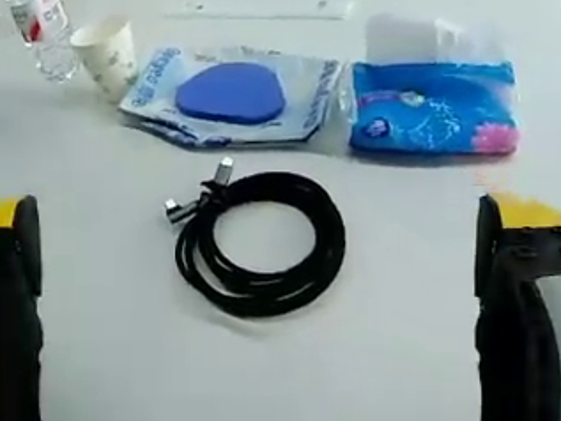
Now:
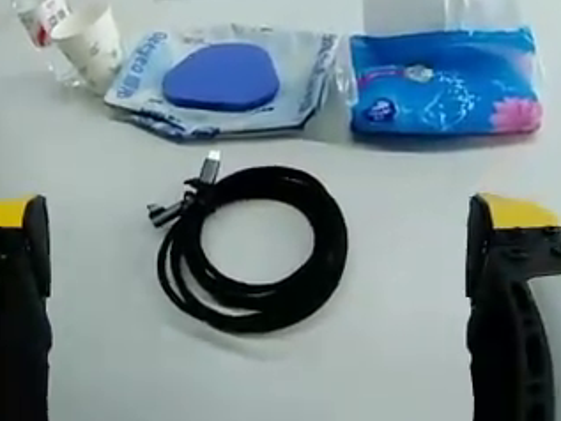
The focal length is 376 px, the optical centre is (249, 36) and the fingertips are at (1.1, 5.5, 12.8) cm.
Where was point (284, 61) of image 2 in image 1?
[290, 81]
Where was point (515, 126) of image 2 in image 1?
[494, 148]
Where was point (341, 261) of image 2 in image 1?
[339, 256]
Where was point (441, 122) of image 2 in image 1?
[429, 142]
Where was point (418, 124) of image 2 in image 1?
[409, 142]
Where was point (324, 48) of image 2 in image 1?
[327, 73]
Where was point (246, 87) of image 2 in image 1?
[255, 103]
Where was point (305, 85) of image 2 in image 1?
[310, 104]
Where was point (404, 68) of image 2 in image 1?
[399, 93]
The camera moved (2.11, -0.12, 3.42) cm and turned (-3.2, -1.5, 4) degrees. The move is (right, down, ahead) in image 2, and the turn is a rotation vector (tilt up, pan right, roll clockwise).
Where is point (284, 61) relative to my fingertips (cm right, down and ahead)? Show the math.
Same point in image 1: (290, 81)
Lens distortion: small
Without the rotation = (290, 81) rotated by (3.2, 1.5, -4) degrees = (302, 57)
Parallax in x = 302 - 284 = 18 px
Pixels from centre = 302 - 249 = 53 px
Depth = (focal length * move right - pixels from centre * move ahead) / parallax = (376 * 2.11 - 53 * 3.42) / 18 = (793.36 - 181.26) / 18 = 612.1 / 18 = 34.0 cm
Right of the camera = (x - centre x) * depth / focal length = (284 - 249) * 34.0 / 376 = 3.2 cm
Down from the camera = (y - centre y) * depth / focal length = (61 - 36) * 34.0 / 376 = 2.3 cm
From the fingertips = (right, down, depth) - fingertips = (3.2, 2.3, 34.0) - (1.1, 5.5, 12.8) = (2.1, -3.2, 21.2) cm
Between the fingers? no
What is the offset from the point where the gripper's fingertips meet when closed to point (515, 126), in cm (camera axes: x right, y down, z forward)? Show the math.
Same point in image 1: (494, 148)
Lens distortion: too large to triangulate
Depth ≈ 19.7 cm
Right of the camera ≈ 17.6 cm
Down from the camera ≈ 6.0 cm
From the fingertips = (right, down, depth) - fingertips = (17.6, 6.0, 19.7) - (1.1, 5.5, 12.8) = (16.5, 0.5, 6.9) cm
Between the fingers? no
